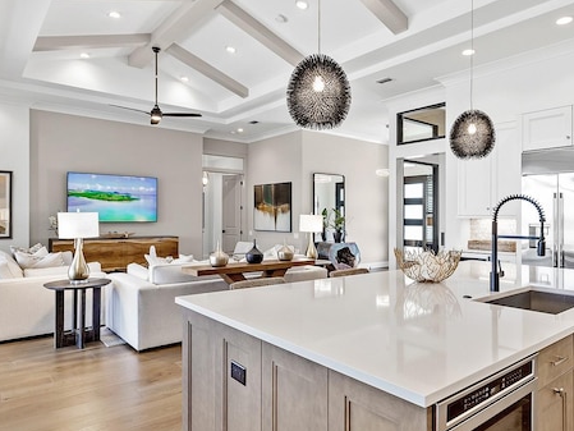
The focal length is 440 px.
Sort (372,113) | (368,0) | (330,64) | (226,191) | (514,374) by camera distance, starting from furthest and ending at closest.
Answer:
1. (226,191)
2. (372,113)
3. (368,0)
4. (330,64)
5. (514,374)

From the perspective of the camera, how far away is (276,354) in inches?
60.3

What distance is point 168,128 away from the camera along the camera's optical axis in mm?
9000

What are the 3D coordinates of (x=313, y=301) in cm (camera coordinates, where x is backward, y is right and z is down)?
(-208, 13, 41)

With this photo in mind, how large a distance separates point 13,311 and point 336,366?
435 cm

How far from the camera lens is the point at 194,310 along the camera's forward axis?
2011mm

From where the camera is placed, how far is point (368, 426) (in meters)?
1.18

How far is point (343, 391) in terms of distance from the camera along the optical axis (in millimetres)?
1256

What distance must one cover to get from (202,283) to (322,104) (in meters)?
2.68

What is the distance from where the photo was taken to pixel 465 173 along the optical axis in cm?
551

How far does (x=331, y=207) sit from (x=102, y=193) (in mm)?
4522

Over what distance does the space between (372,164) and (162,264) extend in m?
6.90

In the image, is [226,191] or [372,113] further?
[226,191]

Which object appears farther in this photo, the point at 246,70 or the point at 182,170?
the point at 182,170

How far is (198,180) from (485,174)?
595cm

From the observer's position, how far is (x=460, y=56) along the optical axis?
500 cm

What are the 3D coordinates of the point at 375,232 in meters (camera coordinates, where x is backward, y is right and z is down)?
(-10.27, 2.12, 0.40)

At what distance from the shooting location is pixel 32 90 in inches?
272

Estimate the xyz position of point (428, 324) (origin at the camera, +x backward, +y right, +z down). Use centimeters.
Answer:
(-160, 54, 41)

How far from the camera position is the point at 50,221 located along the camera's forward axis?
7701 mm

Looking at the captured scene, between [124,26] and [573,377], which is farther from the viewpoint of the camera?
[124,26]

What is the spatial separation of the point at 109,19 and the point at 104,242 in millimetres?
3637

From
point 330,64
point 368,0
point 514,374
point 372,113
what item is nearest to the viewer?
point 514,374
